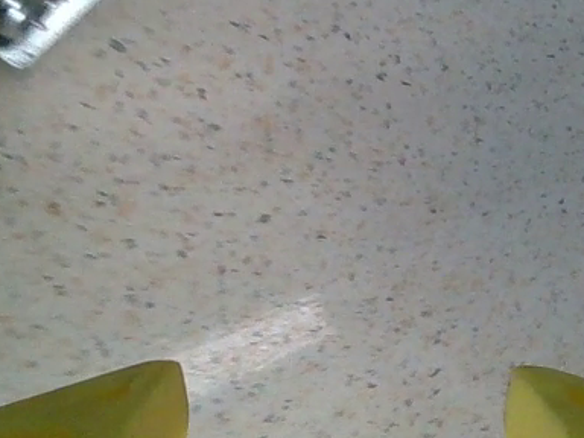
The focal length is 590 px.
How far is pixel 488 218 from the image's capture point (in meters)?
0.26

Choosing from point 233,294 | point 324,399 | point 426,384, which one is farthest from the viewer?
point 426,384

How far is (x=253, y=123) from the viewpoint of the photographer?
0.20 metres

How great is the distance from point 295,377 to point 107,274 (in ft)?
0.27

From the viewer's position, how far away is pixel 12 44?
0.14 metres

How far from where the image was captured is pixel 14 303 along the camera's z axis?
18.0 cm

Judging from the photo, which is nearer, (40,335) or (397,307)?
(40,335)

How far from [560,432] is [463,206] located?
0.19 metres

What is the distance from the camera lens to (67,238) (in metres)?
0.18

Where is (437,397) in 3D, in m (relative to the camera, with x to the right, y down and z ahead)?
(0.065, 0.079, 0.264)

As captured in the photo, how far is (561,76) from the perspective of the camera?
270 mm

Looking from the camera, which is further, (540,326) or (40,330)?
(540,326)

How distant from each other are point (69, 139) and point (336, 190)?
0.10 meters

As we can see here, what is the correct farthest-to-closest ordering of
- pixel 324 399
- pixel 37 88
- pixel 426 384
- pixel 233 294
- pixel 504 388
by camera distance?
pixel 504 388, pixel 426 384, pixel 324 399, pixel 233 294, pixel 37 88

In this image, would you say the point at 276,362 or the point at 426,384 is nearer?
the point at 276,362

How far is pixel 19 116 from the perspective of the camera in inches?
6.76

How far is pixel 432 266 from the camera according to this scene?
25.1cm

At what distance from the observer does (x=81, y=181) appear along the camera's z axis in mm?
182

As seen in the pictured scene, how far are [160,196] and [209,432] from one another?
86mm

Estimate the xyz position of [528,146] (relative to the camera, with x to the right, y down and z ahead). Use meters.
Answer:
(0.110, -0.034, 0.266)

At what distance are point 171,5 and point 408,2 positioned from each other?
0.09m

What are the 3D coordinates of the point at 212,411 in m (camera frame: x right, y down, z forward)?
(-0.028, 0.067, 0.215)

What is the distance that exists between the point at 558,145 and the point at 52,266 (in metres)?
0.23
